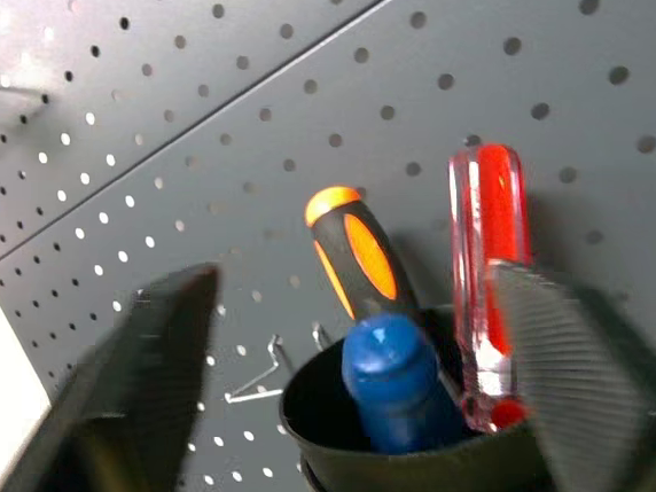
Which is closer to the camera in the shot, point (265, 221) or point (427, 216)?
point (427, 216)

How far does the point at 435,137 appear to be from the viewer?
18.2 centimetres

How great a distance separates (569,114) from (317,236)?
0.10m

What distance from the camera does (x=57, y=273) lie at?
0.29m

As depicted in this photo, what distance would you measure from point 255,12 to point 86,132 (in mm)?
124

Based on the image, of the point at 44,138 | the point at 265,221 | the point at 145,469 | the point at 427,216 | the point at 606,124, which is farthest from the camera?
the point at 44,138

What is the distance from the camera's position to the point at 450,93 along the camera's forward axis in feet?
0.57

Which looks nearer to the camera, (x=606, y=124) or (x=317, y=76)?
(x=606, y=124)

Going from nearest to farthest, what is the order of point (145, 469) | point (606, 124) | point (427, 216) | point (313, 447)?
point (145, 469) < point (313, 447) < point (606, 124) < point (427, 216)

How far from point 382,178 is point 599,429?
139mm

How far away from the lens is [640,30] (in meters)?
0.15

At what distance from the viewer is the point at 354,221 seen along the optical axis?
0.566 ft

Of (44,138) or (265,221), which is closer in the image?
(265,221)

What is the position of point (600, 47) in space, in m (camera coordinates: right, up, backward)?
(0.093, 0.068, -0.154)

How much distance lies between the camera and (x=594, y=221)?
0.553ft

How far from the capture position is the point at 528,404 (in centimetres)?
8.9

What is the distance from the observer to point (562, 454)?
7.9 cm

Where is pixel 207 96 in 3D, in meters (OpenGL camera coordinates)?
(-0.058, 0.072, -0.214)

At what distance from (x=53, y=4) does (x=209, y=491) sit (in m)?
0.30

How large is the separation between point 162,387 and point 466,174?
118mm

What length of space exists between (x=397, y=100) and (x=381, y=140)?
0.68 inches

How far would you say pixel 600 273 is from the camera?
6.79 inches

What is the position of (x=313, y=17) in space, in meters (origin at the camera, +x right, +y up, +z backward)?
(-0.006, 0.096, -0.186)
